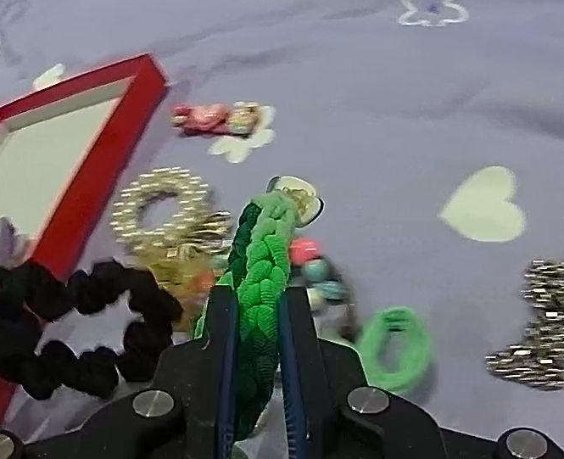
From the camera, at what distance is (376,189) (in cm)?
24.3

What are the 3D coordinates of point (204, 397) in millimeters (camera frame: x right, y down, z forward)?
(-12, 28, 83)

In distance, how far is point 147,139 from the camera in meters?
0.338

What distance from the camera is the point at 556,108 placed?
0.718ft

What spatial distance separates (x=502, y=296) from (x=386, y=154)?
95mm

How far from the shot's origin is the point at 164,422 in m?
0.074

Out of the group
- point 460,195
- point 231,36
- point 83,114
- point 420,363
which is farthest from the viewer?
point 83,114

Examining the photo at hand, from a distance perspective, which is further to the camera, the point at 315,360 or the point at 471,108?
the point at 471,108

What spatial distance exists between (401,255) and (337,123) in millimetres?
92

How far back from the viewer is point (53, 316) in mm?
191

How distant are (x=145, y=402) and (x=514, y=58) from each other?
25.1cm

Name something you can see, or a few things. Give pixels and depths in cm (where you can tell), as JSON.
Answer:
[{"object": "green braided band", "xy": [261, 254]}, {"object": "light green hair tie", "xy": [399, 344]}, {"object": "black scrunchie", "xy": [80, 332], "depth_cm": 25.1}]

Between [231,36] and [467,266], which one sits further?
[231,36]

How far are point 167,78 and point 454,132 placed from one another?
22.4 centimetres

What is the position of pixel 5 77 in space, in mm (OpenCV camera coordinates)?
(-302, -160, 495)

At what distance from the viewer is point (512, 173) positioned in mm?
217

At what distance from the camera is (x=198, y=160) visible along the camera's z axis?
0.999 ft

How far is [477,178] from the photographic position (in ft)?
0.733
